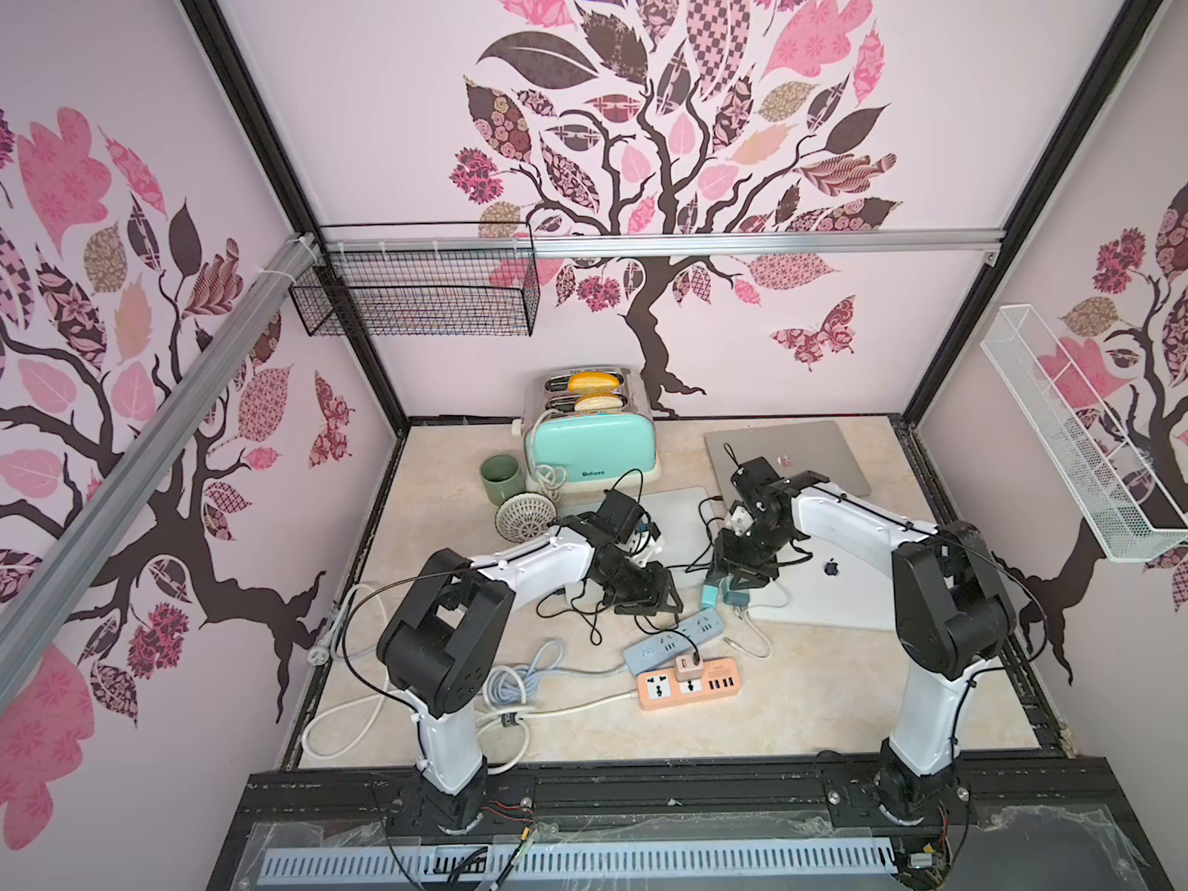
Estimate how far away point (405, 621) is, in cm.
50.4
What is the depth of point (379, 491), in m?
1.175
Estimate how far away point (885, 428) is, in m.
1.226
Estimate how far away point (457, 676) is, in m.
0.479
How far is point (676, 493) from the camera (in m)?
1.101
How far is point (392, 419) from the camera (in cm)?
122.2
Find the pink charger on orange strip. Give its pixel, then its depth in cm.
(685, 670), 80.6 cm
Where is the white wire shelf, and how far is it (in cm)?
(1048, 399), 87.3 cm
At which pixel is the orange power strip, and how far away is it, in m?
(719, 679), 0.837 m
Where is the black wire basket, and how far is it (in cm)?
(478, 275), 95.2 cm
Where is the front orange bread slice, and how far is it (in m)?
(589, 402), 0.998 m
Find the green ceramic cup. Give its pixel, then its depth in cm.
(502, 477), 107.4 cm
